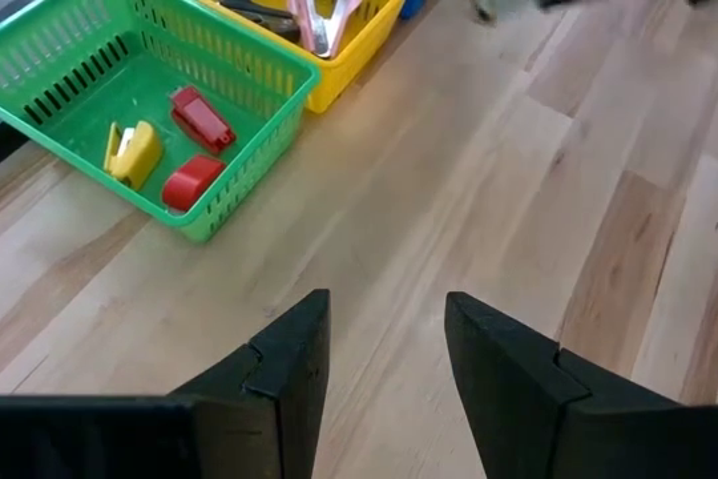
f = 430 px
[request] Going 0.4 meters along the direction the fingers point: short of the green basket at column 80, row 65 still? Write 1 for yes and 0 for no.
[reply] 0
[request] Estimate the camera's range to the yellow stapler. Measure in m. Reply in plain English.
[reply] Looks like 0.24 meters.
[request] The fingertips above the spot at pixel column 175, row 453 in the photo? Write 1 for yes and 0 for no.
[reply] 1.
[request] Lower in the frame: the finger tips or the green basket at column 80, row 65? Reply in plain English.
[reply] In the frame, the finger tips appear lower than the green basket at column 80, row 65.
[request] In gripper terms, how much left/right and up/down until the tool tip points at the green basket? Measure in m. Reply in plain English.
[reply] That's 0.17 meters to the left and 0.07 meters up.
